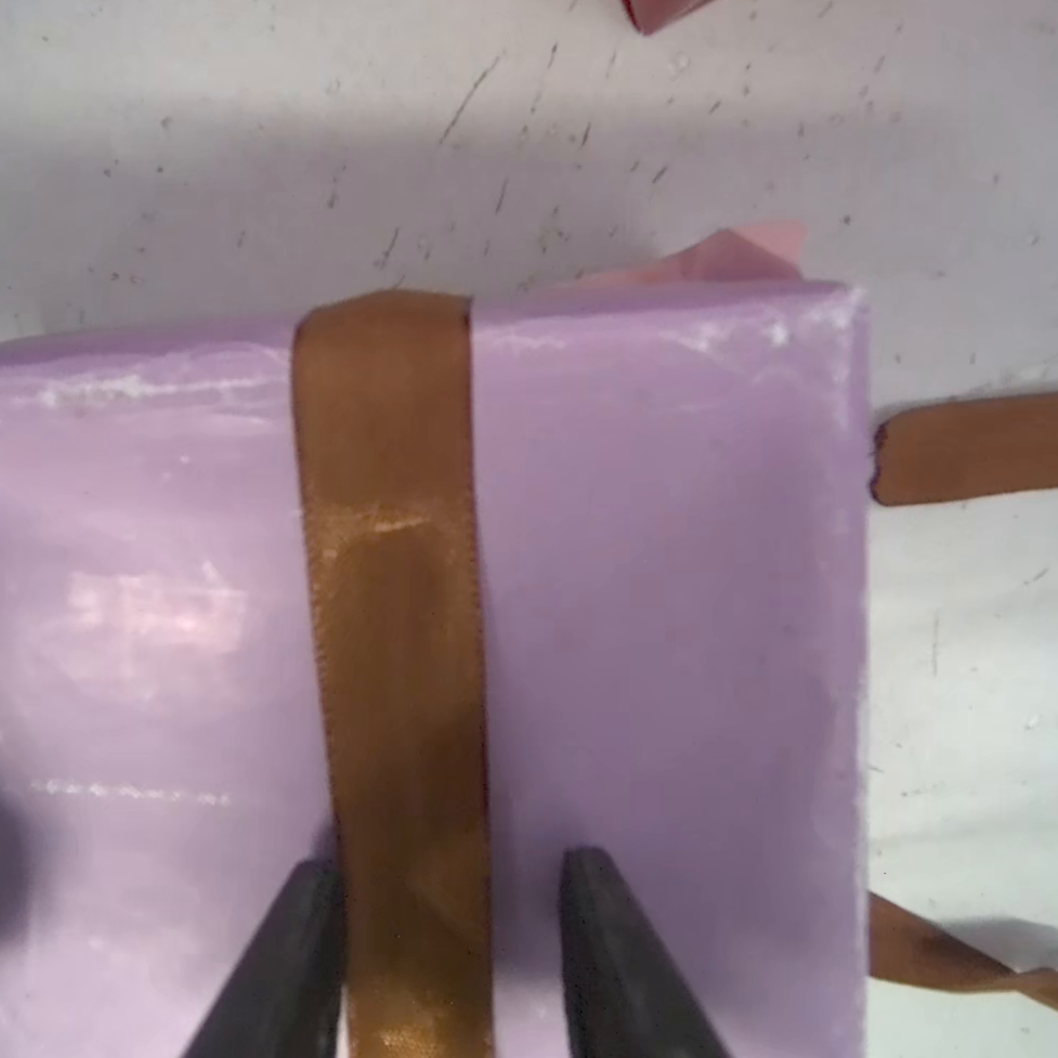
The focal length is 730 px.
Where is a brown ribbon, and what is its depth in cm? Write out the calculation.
Pixel: (381, 356)
Edges: (325, 722), (484, 715)
Size in the image = sqrt((484 - 325)^2 + (722 - 715)^2) = 159 px
Actual size: about 1.9 cm
Distance from the camera = focal length * actual size / size in the image = 730 * 1.9 / 159 = 8.7 cm
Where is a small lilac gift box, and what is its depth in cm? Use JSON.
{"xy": [41, 501], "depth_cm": 8.5}
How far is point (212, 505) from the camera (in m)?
0.09
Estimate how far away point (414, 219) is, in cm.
15.8
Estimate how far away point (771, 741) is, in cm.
8.7
